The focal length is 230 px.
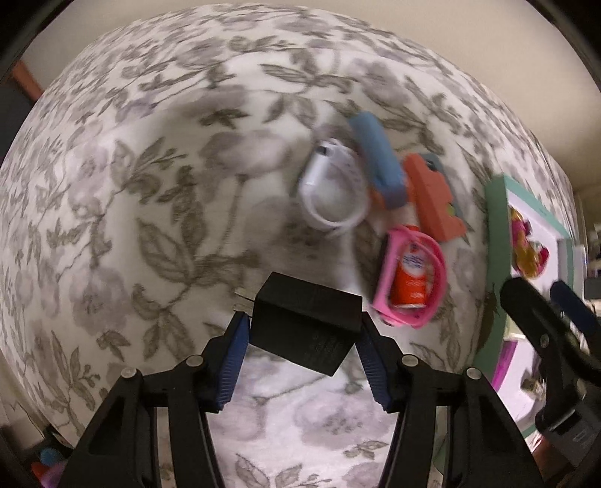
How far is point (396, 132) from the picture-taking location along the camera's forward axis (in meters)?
0.166

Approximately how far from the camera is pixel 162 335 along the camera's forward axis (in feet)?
0.424

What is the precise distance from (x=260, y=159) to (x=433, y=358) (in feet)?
0.646

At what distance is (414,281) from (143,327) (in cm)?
18.2

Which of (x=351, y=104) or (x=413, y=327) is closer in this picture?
(x=413, y=327)

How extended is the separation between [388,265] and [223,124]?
157mm

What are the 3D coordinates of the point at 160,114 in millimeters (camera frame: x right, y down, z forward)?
(-123, -127, 148)

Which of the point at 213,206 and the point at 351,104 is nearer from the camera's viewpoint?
the point at 213,206

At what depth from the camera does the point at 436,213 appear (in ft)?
0.453

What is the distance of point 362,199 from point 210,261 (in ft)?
0.342

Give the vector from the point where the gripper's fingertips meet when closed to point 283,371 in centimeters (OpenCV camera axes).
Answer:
(-1.0, 3.7, 0.4)

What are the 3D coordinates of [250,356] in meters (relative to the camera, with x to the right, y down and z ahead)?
(-0.031, 0.062, 0.134)

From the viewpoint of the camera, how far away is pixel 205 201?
14.5 centimetres

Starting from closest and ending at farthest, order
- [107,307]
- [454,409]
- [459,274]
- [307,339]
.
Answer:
[454,409] → [307,339] → [107,307] → [459,274]

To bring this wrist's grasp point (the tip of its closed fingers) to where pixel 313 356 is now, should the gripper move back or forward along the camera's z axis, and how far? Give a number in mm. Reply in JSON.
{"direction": "back", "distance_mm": 23}

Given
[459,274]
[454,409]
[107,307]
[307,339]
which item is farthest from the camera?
[459,274]

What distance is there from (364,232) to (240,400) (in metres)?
0.141

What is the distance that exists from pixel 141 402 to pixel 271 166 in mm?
154

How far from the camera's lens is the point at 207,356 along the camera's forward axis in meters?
0.077

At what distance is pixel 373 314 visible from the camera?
0.145 meters

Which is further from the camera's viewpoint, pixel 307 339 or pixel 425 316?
pixel 425 316

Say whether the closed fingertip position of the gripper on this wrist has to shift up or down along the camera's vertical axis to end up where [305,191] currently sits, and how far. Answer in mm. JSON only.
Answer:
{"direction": "up", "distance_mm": 71}

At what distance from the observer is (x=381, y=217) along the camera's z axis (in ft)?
0.506

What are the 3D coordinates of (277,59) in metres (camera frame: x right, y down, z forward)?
(-0.022, -0.201, 0.169)

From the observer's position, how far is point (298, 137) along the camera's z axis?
0.516ft

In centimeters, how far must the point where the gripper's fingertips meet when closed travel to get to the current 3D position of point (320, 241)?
5.1

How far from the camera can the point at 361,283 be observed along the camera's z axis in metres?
0.147
